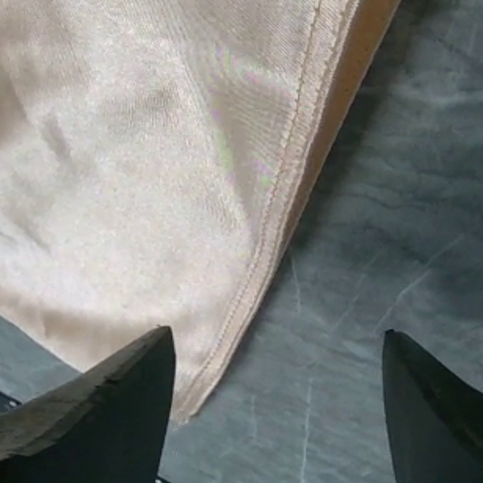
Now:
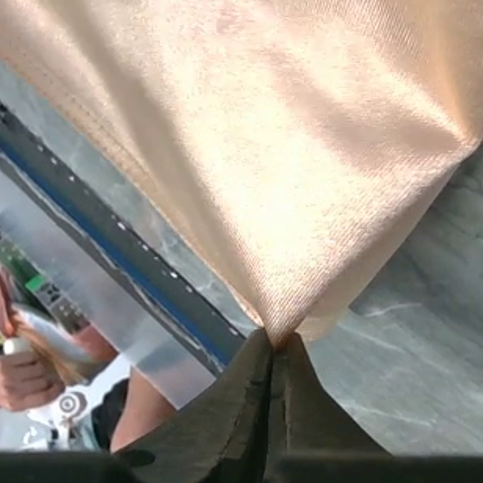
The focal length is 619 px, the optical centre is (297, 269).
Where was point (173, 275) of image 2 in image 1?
[11, 404]
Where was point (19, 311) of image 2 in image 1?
out of view
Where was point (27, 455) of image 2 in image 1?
on the gripper
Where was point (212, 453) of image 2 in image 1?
on the gripper
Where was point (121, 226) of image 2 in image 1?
out of view
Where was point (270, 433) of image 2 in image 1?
on the gripper
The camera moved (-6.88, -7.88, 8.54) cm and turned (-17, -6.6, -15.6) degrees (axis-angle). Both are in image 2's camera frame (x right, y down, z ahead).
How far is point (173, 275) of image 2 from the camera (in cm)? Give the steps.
Same point in image 1: (11, 404)
Lens distortion: small
Without the rotation = (11, 404) rotated by (17, 6.6, 15.6) degrees = (94, 150)
Shift in y = 150 − 275 = -125 px
Pixels from centre = 150 − 269 = -119 px
Depth = (focal length × move down − pixels from centre × move ahead) ÷ shift = (619 × (-7.88) − (-119) × 8.54) ÷ (-125) = (-4877.72 − (-1016.26)) ÷ (-125) = -3861.46 ÷ (-125) = 30.9 cm
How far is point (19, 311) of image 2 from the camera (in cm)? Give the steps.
Same point in image 1: out of view, so can't triangulate
Depth by eye ≈ 98.4 cm
